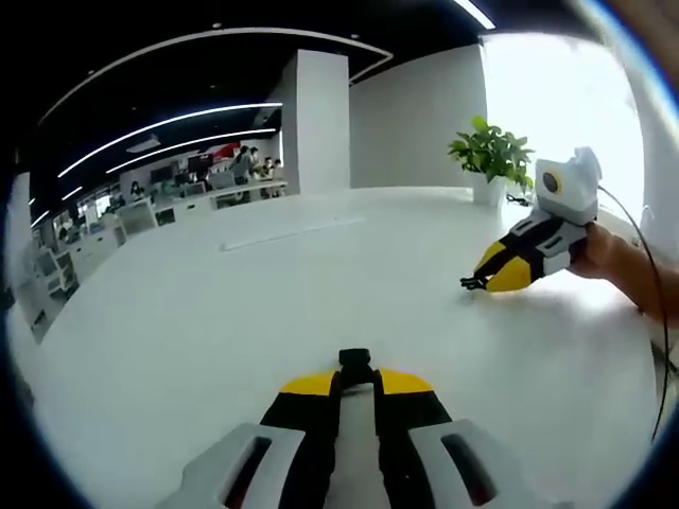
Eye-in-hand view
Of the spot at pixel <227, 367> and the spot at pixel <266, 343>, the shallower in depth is the spot at pixel <227, 367>.
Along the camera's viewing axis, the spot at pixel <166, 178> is 313.3 cm out.
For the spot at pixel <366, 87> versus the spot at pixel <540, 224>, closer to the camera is the spot at pixel <540, 224>.
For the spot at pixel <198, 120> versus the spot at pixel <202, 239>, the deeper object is the spot at pixel <198, 120>.
